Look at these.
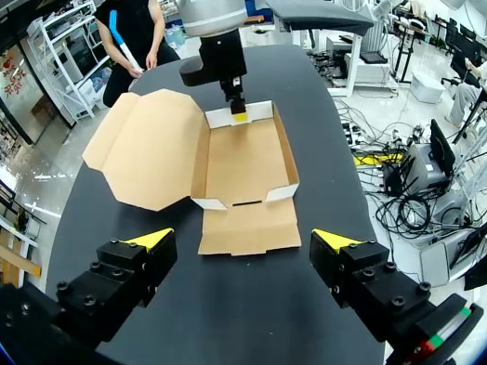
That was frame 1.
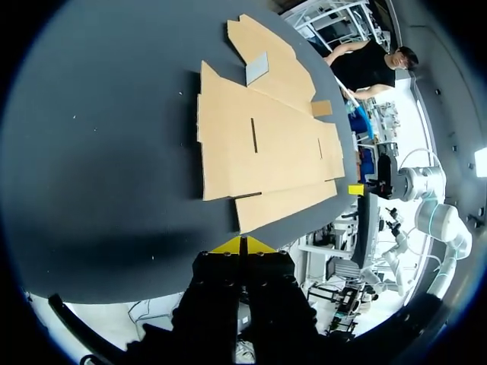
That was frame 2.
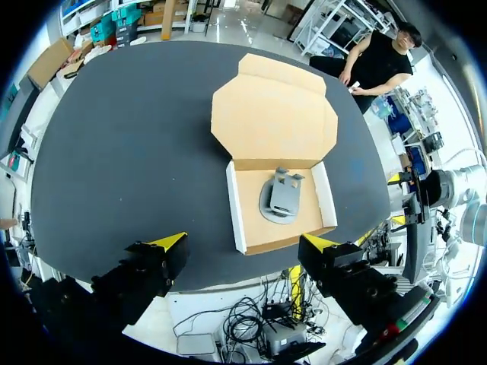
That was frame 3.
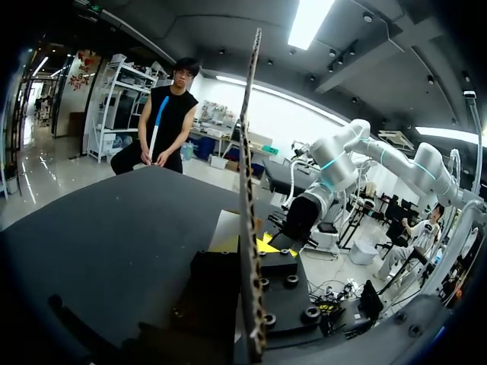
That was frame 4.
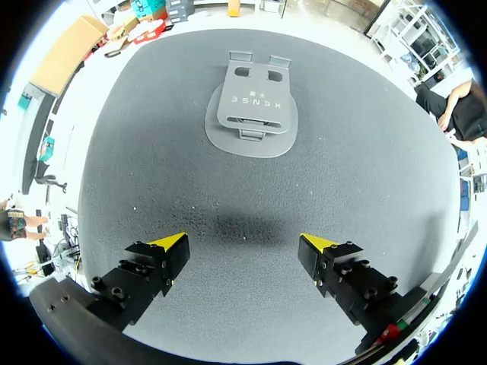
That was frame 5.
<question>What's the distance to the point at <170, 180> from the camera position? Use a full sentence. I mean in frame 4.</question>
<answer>From where the picture was taken, the point at <170, 180> is about 61.0 cm away.</answer>
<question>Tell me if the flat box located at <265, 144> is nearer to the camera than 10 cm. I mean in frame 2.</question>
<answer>No</answer>
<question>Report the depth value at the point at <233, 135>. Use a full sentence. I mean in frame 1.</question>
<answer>By my estimate, the point at <233, 135> is 37.4 cm from the camera.</answer>
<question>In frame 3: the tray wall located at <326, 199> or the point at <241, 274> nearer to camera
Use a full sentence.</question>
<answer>Measured from the camera, the closer of the tray wall located at <326, 199> and the point at <241, 274> is the point at <241, 274>.</answer>
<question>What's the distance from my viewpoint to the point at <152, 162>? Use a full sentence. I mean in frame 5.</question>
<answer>The point at <152, 162> is at a depth of 12.7 cm.</answer>
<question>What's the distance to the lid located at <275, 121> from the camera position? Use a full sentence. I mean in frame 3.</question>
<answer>The lid located at <275, 121> sits 24.9 cm from the camera.</answer>
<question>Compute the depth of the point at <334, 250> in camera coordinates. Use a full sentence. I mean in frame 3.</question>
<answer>The distance from the camera to the point at <334, 250> comes out to 6.6 cm.</answer>
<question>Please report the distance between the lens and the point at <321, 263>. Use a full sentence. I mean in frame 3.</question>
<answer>The point at <321, 263> is at a depth of 6.7 cm.</answer>
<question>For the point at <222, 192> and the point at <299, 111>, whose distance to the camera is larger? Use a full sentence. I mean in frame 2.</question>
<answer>Checking the point at <222, 192> against the point at <299, 111>, the farther from the camera turns out to be the point at <299, 111>.</answer>
